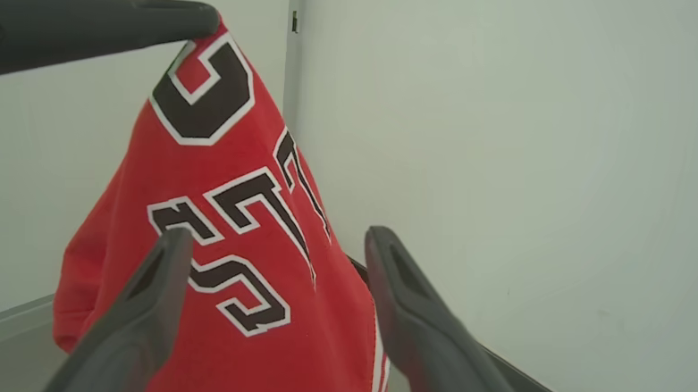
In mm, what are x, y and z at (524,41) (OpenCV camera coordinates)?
(218, -193, 585)

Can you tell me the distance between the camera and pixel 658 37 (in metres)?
0.486

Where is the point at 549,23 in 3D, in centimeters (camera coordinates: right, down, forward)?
(23.7, -20.5, 55.9)

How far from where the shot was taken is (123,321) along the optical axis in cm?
7.2

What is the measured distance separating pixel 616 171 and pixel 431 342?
551 mm

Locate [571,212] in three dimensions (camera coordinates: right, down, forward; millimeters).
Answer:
(280, 22, 582)

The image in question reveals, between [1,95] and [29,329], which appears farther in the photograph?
[29,329]

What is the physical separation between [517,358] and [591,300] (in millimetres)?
156

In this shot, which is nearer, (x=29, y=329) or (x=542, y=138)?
(x=542, y=138)

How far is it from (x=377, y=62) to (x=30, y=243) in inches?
25.35

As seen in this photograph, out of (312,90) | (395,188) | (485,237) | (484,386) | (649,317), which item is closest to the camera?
(484,386)

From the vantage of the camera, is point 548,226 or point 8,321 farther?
point 8,321

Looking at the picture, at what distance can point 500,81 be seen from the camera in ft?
2.020

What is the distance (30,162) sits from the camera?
59.1 cm

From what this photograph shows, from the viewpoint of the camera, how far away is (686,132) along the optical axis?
0.485 m

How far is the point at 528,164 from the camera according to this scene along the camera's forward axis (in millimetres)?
610

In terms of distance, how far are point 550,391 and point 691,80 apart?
1.449ft

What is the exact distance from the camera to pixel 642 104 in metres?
0.509

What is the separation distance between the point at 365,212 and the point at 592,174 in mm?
398

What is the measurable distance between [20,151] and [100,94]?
14.2cm

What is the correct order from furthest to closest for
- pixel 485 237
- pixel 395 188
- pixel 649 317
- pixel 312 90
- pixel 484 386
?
pixel 312 90 → pixel 395 188 → pixel 485 237 → pixel 649 317 → pixel 484 386

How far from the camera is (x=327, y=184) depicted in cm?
90.3

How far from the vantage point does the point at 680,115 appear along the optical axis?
0.487 metres
